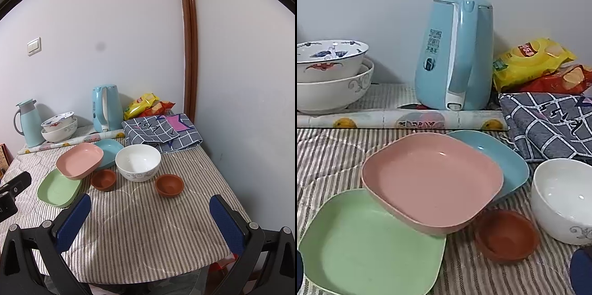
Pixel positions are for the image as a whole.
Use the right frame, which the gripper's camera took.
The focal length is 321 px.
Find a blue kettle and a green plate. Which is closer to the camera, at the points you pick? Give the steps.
Blue kettle: at (456, 53), depth ≈ 46.0 cm
Green plate: at (373, 256), depth ≈ 32.3 cm
Compare the depths: 32.3 < 46.0
Answer: green plate
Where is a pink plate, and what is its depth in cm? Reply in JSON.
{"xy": [433, 183], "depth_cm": 37.7}
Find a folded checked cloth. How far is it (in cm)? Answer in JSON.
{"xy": [578, 128], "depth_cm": 50.8}
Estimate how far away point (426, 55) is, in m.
0.541
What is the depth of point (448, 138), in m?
0.408
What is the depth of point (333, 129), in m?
0.508
